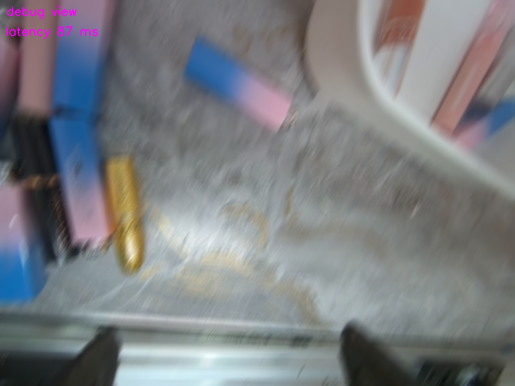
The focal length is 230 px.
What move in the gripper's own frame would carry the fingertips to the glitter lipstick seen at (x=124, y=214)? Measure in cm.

left by 6.7, up by 2.0 and forward by 6.3

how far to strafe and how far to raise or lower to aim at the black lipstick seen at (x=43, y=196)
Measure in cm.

left by 10.6 and up by 3.5

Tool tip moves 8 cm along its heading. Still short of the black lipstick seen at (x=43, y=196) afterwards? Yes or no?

no

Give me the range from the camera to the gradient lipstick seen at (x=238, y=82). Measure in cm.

13.8

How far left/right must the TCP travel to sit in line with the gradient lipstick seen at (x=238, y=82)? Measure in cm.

right by 0.5

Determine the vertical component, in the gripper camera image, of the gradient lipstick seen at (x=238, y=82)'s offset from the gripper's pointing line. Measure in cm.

up by 8.9

